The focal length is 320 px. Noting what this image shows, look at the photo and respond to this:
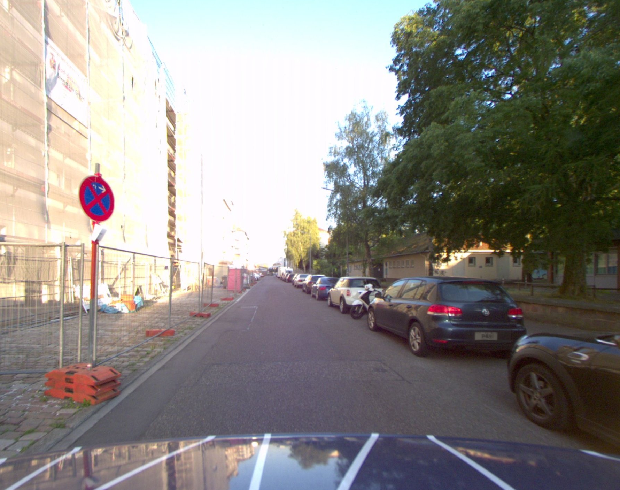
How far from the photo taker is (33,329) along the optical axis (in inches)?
305

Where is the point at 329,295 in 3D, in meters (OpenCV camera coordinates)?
(0.82, 2.39, 14.75)

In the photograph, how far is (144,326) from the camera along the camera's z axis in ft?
30.5

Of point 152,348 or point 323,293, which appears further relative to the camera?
point 323,293

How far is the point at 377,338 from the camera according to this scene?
8123mm

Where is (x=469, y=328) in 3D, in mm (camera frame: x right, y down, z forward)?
(2596, 1416, 5546)

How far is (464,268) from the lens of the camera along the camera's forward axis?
105ft

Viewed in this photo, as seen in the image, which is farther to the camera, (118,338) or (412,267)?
(412,267)

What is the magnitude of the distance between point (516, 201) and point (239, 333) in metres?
10.3

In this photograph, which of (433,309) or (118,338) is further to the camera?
(118,338)

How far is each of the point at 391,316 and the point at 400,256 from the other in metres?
32.3

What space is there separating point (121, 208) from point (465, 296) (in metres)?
15.1

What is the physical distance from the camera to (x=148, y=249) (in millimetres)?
17979

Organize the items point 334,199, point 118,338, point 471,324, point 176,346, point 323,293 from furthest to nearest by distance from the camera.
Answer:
point 334,199 > point 323,293 > point 118,338 > point 176,346 > point 471,324

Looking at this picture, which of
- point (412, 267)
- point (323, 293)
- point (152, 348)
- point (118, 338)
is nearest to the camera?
point (152, 348)

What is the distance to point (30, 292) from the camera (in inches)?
433

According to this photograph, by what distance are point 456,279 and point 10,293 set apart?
106 feet

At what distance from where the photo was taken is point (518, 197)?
12464 millimetres

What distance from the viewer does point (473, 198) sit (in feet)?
35.9

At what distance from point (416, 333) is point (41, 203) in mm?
13714

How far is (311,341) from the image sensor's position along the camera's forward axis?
7650 millimetres

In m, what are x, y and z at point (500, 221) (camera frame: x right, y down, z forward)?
(7.55, -0.86, 14.14)

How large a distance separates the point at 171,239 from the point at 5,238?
16.5 meters
